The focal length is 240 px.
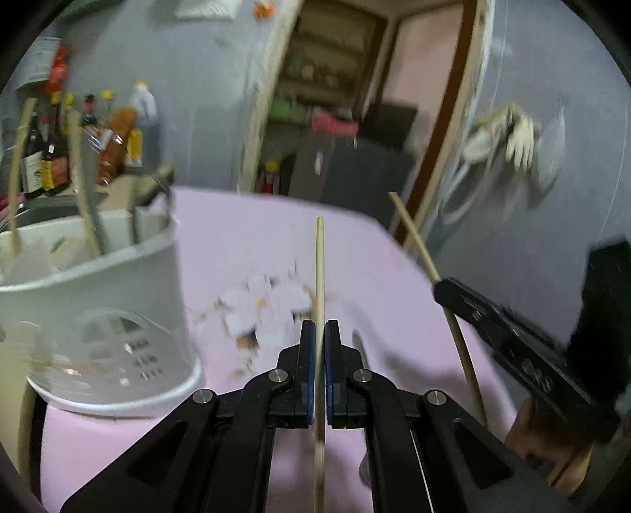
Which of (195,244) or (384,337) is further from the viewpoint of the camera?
(195,244)

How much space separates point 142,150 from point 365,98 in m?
1.709

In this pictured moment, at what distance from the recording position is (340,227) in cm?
45.3

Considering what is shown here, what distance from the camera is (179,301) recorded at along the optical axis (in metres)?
0.115

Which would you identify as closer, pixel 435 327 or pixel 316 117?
pixel 435 327

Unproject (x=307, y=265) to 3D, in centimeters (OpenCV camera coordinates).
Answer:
(-1.3, -0.1, 32.3)

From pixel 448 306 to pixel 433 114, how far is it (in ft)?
4.158

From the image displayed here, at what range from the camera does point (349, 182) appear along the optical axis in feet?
3.667

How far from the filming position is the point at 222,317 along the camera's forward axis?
0.219 metres

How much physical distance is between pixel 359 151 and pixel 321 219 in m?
1.018

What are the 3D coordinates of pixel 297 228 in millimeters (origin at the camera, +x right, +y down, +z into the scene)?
(-31, -64, 401)

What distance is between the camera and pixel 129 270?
0.252 ft

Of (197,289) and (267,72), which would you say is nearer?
(197,289)

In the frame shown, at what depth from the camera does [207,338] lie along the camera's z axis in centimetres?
19.5

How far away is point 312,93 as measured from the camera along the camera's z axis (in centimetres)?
154.2

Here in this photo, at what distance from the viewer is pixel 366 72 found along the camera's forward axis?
1.437 m

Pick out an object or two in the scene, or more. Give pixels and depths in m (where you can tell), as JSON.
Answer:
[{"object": "pink table", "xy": [252, 236], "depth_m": 0.347}, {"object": "white utensil holder", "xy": [99, 316]}, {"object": "chopstick", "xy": [320, 268], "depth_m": 0.153}]

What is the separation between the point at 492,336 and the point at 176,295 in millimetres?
171
